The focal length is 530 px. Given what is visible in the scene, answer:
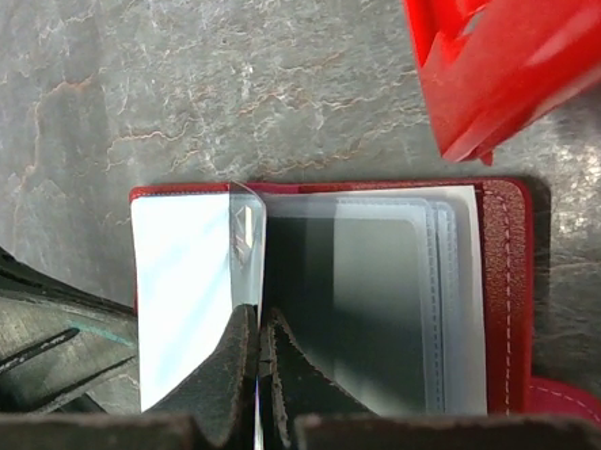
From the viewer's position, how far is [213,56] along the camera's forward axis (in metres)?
0.176

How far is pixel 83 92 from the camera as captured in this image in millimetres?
249

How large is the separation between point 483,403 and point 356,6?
3.85 inches

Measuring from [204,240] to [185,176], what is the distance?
3.2cm

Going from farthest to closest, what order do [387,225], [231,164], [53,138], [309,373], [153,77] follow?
[53,138]
[153,77]
[231,164]
[387,225]
[309,373]

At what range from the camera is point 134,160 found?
0.224 meters

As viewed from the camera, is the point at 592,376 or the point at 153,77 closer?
the point at 592,376

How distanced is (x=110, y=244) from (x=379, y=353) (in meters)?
0.166

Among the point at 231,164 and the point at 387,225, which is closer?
the point at 387,225

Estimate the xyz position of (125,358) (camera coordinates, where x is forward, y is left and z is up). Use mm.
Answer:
(212, 72, -55)

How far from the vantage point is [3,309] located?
20.3cm

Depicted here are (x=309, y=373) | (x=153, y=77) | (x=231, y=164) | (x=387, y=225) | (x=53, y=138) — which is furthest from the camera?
(x=53, y=138)

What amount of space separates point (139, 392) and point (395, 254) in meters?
0.186

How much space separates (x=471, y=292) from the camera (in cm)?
11.5

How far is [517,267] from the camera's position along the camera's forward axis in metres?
0.108

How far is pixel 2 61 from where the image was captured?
0.325m

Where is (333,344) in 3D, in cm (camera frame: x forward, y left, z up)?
(14.6, -0.9, -3.3)

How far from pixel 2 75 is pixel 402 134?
0.989ft

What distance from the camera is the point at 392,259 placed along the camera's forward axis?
0.128m

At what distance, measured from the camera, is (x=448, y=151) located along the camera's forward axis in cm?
8.4

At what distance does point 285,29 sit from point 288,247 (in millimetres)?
61

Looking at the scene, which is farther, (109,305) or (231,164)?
(109,305)

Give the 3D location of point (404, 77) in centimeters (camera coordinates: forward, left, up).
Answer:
(12.7, -2.4, 3.4)
